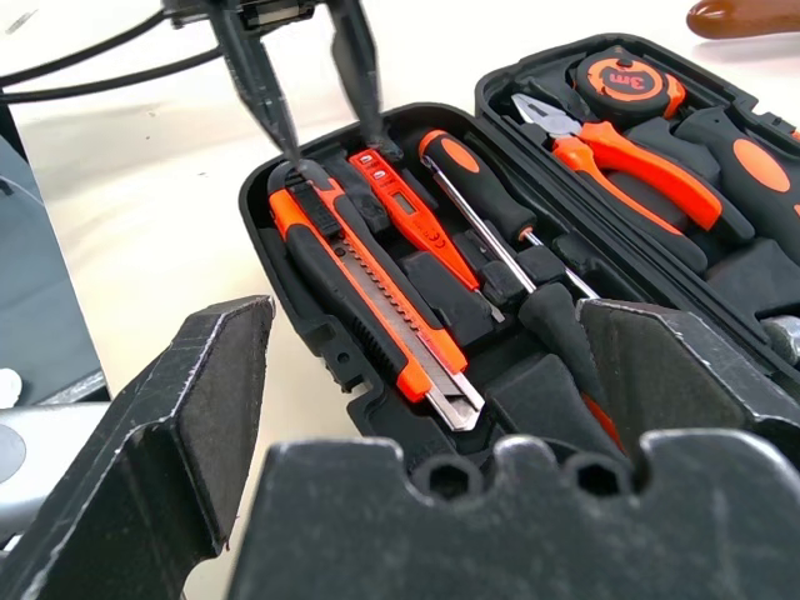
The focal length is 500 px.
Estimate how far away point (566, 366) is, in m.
0.202
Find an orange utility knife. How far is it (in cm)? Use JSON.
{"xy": [364, 300], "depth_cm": 21.2}
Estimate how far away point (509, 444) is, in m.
0.060
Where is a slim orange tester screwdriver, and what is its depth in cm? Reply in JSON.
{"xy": [401, 211], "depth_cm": 24.8}
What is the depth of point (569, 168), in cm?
25.6
